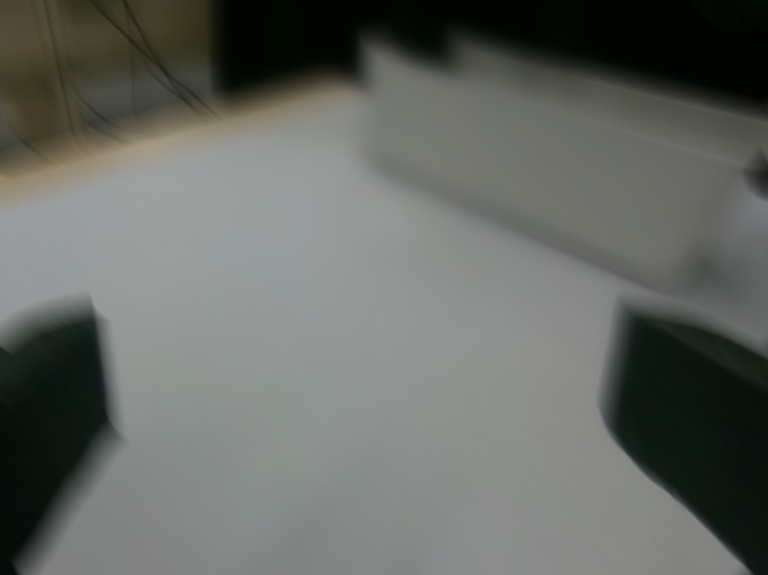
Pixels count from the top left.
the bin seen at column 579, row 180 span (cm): 25.7
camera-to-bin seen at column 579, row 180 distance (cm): 34.1
